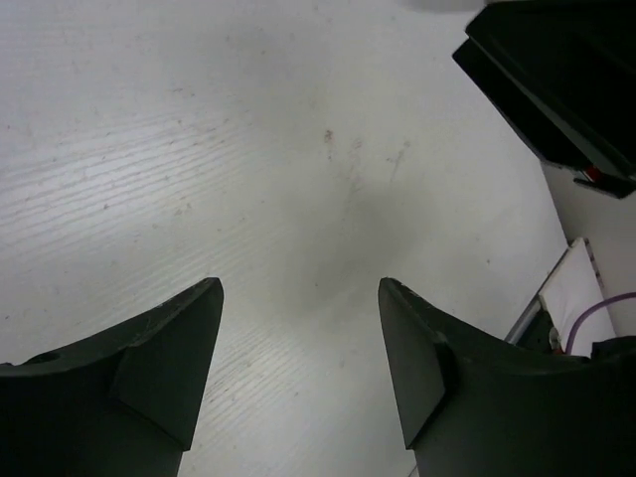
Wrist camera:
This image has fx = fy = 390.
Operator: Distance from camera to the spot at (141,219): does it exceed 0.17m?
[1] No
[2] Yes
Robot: [2]
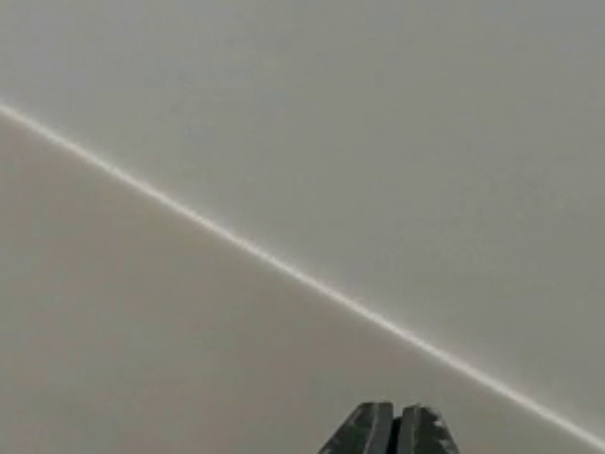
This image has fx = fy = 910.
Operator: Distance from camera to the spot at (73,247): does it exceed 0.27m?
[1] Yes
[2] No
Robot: [1]
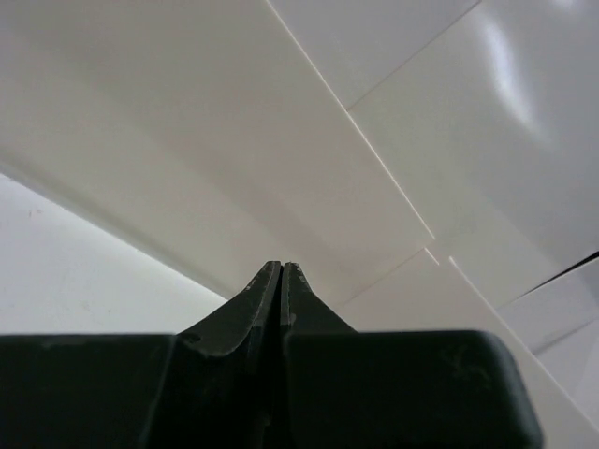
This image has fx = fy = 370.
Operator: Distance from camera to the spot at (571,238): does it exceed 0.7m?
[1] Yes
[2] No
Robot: [1]
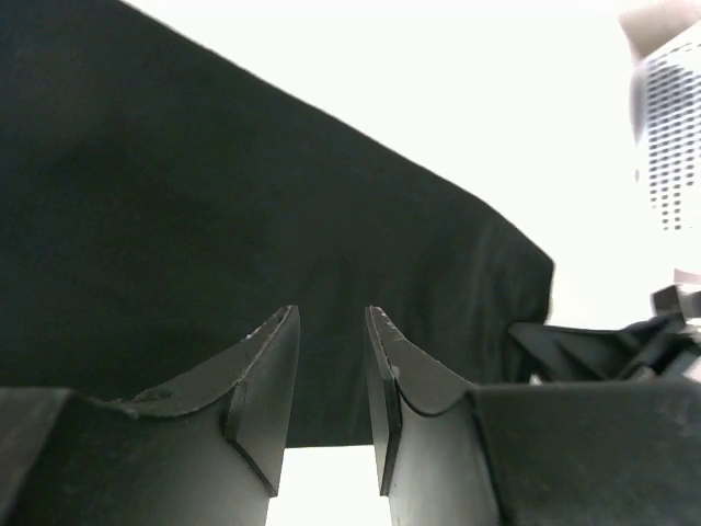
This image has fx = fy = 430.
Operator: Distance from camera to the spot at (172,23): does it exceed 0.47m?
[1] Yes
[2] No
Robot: [2]
